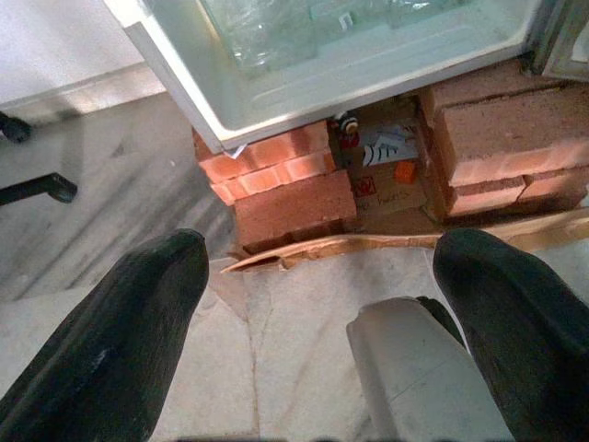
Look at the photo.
Pixel column 458, row 34 closer than 30 cm to the lens? (Y/N)

N

Report the depth value at pixel column 11, row 222. (in centimetres) Reply in plain English.

Roughly 87.5 cm from the viewpoint.

Which of pixel column 445, row 136 and pixel column 238, row 400 is the camera farther from? Reply in plain English.

Pixel column 238, row 400, I'd say.

So how far away from us is pixel column 389, row 132 in this picture? (in centimetres) Reply in plain English.

Around 69.9 cm.

Roughly how far is pixel column 75, row 72 from pixel column 445, row 136 in the actual scene? (in centimetres) Reply in plain English.

Close to 83.6 cm.

ok so pixel column 259, row 110 and pixel column 75, row 72, which one is further away from the camera in this shot
Reply in plain English.

Pixel column 75, row 72, it's more distant.

How far apart, point to point, are pixel column 11, row 222 and pixel column 389, row 132? (in centimetres) Reply in plain English.

Estimated: 87.9 cm.

